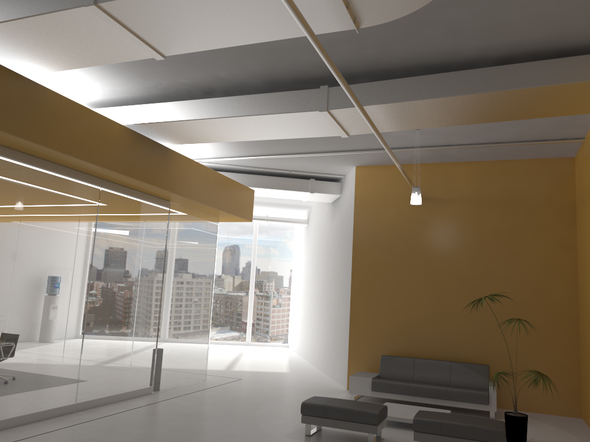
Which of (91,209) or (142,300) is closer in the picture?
(91,209)

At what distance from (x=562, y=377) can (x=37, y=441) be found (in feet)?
26.2

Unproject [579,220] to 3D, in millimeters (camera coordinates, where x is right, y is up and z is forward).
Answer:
(4844, 5, 8704)

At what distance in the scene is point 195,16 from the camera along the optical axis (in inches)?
176

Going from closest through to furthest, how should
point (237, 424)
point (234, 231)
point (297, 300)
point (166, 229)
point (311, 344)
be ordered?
point (237, 424)
point (166, 229)
point (311, 344)
point (297, 300)
point (234, 231)

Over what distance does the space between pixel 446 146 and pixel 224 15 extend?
219 inches

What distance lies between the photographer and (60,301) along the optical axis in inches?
267

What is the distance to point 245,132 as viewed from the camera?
732 centimetres

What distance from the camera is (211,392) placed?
8920mm

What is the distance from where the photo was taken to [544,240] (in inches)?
359

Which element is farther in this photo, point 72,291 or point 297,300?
point 297,300

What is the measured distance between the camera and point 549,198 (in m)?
9.21

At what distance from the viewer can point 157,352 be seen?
8712 mm

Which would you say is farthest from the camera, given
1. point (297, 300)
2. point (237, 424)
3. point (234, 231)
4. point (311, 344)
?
point (234, 231)

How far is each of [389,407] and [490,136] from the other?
15.1 ft

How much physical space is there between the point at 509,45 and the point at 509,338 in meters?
5.59

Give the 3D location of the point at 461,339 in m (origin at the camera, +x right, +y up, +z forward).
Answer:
(3.06, -2.18, 9.36)

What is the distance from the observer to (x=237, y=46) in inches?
229

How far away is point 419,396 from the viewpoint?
8.45 meters

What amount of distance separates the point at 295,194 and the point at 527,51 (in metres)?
7.00

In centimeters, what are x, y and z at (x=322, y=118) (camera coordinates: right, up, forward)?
(36, 131, 657)

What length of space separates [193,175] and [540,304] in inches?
255
